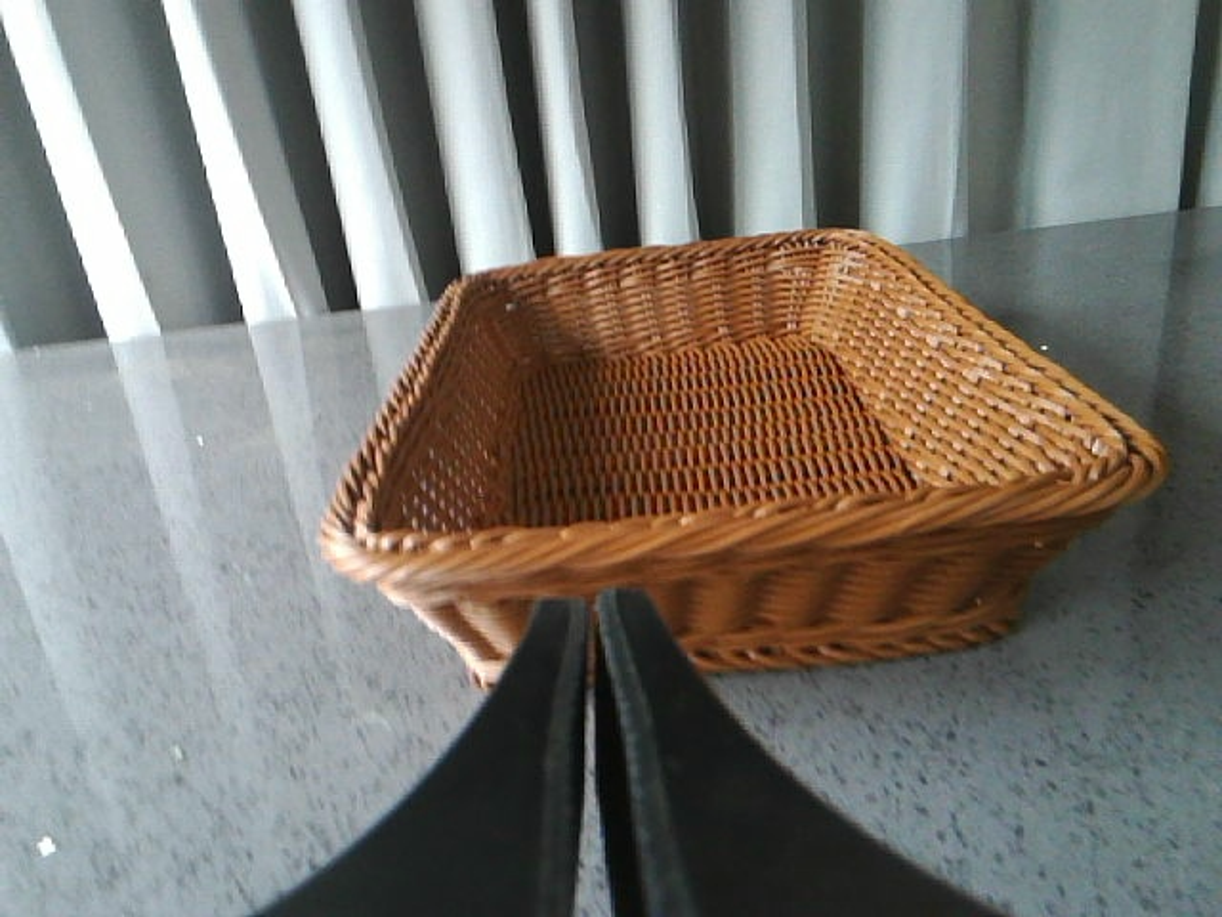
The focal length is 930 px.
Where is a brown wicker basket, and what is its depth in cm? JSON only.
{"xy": [726, 545], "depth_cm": 24.6}
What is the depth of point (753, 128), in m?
0.74
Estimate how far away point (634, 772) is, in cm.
7.5
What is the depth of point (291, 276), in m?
0.76
